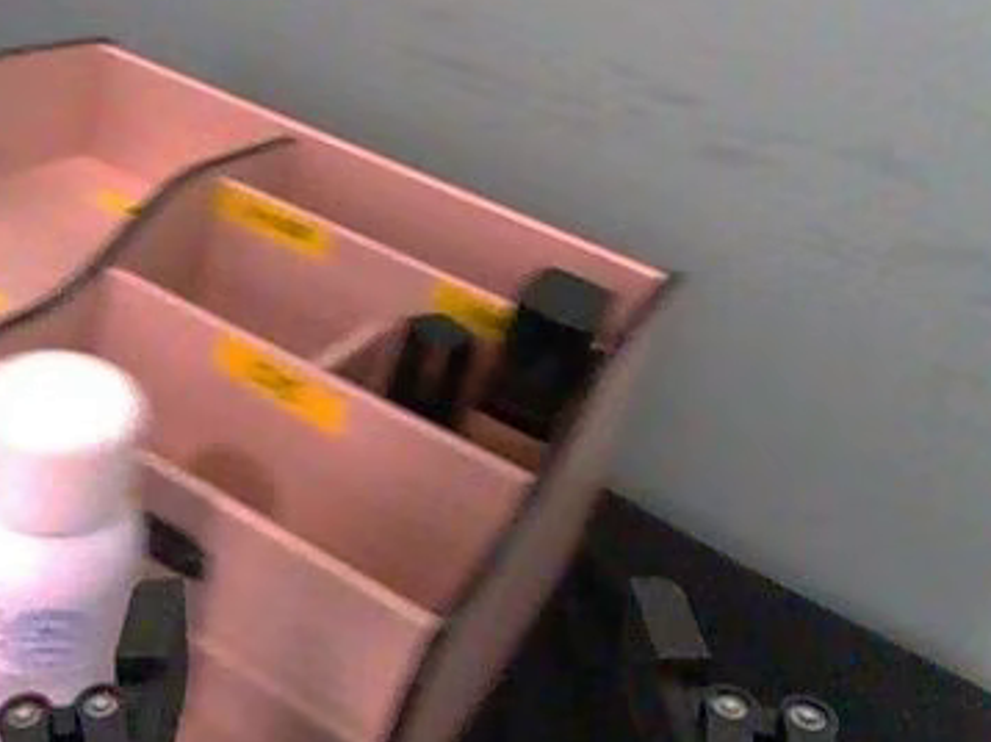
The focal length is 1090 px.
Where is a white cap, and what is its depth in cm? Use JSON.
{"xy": [59, 419], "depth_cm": 22.2}
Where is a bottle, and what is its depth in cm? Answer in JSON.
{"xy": [40, 555], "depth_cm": 22.7}
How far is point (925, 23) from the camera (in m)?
0.401
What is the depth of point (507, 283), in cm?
42.1
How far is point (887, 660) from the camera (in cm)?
43.8
